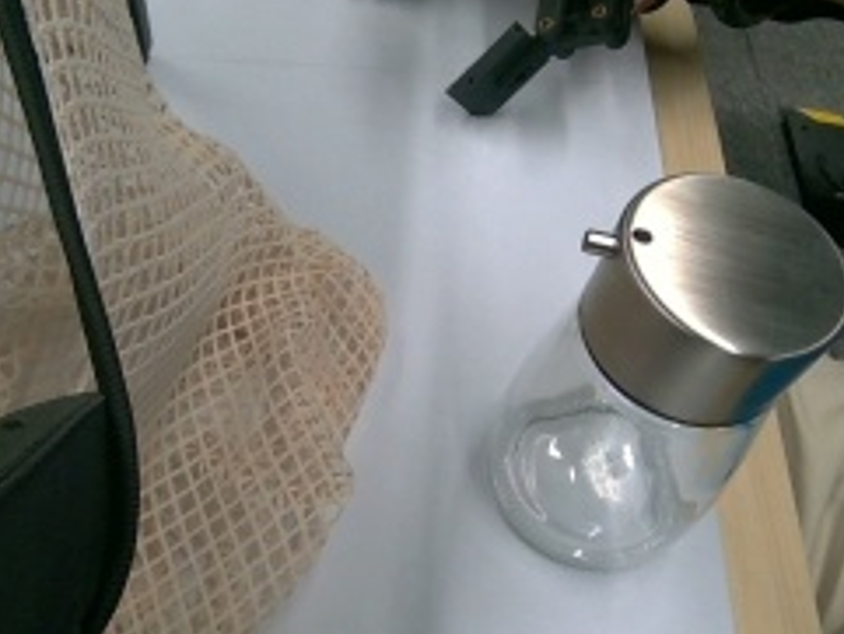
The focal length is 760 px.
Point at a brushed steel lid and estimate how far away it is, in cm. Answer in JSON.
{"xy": [716, 302], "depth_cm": 15.0}
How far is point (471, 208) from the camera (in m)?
0.31
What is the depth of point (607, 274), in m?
0.16
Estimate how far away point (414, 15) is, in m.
0.37
